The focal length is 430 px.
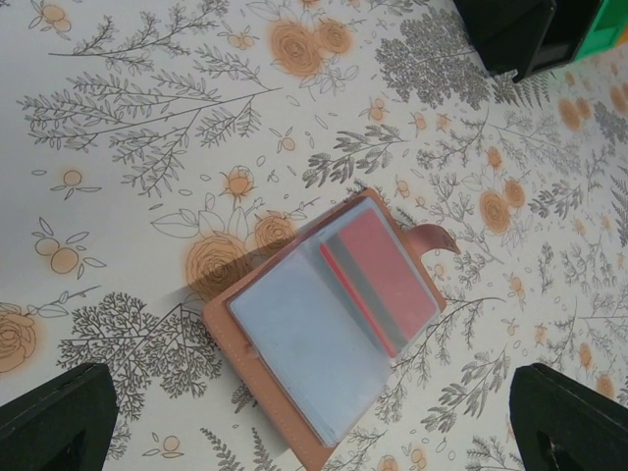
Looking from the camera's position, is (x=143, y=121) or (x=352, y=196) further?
(x=352, y=196)

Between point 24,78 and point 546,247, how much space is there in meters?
0.428

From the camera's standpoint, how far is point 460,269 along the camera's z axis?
0.339 metres

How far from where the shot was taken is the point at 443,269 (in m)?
0.329

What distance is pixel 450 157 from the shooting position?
367 millimetres

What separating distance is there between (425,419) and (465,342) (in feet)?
0.225

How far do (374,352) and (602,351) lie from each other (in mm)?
299

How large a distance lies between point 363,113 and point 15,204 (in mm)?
235

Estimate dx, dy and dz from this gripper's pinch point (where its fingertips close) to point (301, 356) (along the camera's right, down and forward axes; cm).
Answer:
(-0.7, 3.1, 13.4)

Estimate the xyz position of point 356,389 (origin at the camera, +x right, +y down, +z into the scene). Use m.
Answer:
(0.024, 0.086, 0.238)

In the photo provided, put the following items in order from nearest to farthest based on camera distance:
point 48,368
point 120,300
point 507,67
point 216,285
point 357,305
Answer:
point 48,368 < point 120,300 < point 216,285 < point 357,305 < point 507,67

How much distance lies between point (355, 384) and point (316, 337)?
0.035m

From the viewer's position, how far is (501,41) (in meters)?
0.402

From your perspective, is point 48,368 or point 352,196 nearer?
point 48,368

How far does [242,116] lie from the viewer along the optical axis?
0.270 m

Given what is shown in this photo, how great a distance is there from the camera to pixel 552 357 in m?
0.373

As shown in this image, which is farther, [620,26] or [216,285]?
[620,26]

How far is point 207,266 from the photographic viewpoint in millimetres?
236

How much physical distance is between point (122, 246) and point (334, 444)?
0.500 feet

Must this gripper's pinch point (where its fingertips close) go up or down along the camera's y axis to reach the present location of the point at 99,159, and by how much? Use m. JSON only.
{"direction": "up", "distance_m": 0.074}

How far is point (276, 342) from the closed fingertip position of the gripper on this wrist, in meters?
0.132

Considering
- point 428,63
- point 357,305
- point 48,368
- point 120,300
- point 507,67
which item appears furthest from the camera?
point 507,67

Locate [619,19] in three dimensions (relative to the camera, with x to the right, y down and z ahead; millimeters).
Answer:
(364, -258, 506)

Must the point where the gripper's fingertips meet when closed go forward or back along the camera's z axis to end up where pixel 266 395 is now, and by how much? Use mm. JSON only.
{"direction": "forward", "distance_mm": 122}

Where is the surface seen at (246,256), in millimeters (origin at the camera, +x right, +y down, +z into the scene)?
(-40, 12, 249)

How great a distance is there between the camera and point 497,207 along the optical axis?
1.259 feet

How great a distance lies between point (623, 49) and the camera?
63.0cm
